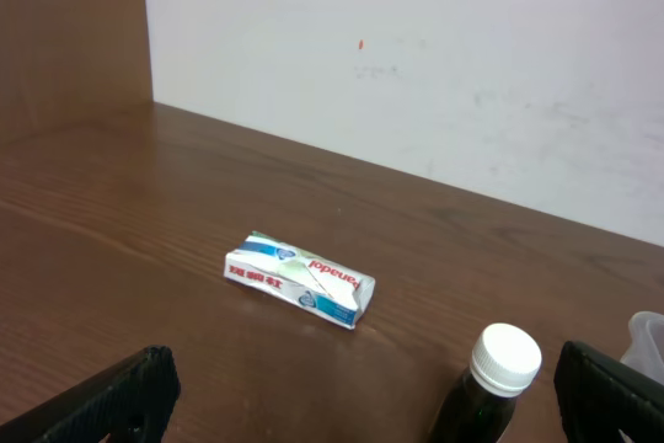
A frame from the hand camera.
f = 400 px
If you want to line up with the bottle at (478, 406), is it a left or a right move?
Right.
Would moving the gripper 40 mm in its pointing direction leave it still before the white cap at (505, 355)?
Yes.
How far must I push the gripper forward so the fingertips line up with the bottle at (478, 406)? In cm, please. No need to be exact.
6 cm.
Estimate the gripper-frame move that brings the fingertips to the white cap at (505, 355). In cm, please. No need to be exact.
7 cm right, 6 cm down, 7 cm forward.
